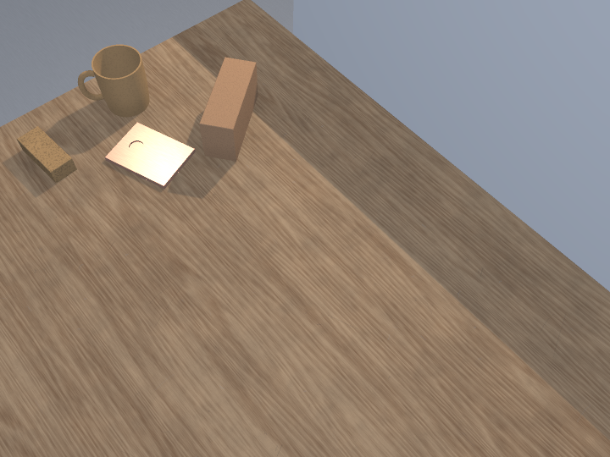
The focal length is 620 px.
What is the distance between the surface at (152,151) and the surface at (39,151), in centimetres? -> About 17.6 centimeters.
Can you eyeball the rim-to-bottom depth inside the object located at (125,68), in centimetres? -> About 8.6 centimeters.
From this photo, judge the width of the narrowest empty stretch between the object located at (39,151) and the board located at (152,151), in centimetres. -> About 4.7 centimeters.
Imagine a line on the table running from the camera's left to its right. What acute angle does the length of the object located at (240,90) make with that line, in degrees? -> About 79°.
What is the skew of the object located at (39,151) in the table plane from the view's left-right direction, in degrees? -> About 44°.
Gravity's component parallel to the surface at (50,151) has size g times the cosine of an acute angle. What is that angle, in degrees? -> About 90°.
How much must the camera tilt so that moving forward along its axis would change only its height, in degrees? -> About 32°.
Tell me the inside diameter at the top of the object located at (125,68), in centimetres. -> About 7.6 centimeters.
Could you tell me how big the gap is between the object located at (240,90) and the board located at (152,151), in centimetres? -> About 1.8 centimeters.
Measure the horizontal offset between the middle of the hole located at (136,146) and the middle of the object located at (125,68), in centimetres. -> About 11.1 centimeters.
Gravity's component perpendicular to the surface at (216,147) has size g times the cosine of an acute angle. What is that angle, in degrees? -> About 90°.
